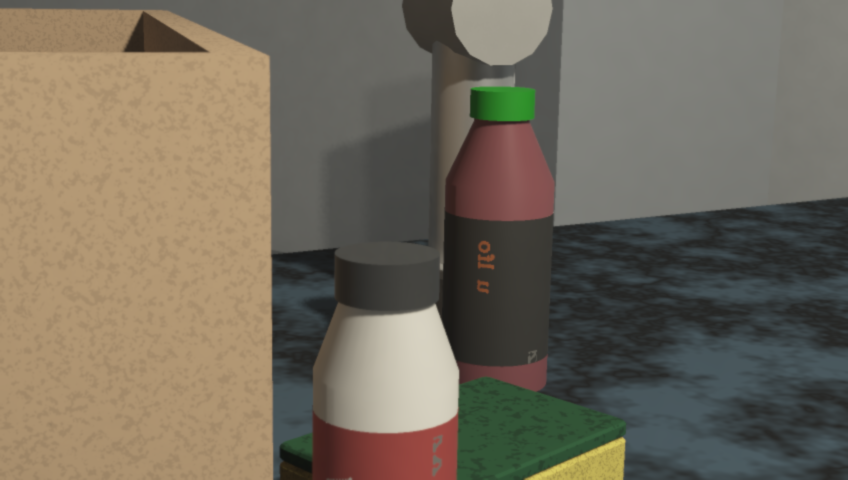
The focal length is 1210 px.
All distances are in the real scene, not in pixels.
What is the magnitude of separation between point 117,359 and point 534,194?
270 mm

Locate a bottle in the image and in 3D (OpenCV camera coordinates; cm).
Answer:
(499, 243), at (3.4, 0.2, 54.9)

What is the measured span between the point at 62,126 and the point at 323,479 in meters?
0.12

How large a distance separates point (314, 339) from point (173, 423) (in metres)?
0.32

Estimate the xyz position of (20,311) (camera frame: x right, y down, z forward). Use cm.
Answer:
(-10.3, 1.8, 30.9)

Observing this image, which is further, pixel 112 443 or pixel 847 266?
pixel 847 266

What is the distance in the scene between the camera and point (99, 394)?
319mm

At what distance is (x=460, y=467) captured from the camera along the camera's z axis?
1.350 feet

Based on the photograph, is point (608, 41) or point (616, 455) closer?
point (616, 455)

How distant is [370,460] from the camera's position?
0.34 meters

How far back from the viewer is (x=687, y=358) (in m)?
0.63

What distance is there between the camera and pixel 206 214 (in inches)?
12.46

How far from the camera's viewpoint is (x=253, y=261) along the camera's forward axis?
12.69 inches

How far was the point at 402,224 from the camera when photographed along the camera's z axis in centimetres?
348.1

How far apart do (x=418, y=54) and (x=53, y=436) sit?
3.09m

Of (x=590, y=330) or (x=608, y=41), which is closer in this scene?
(x=590, y=330)

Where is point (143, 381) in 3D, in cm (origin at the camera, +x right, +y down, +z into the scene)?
(-7.5, 3.8, 32.1)

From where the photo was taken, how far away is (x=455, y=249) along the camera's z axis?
0.56 meters
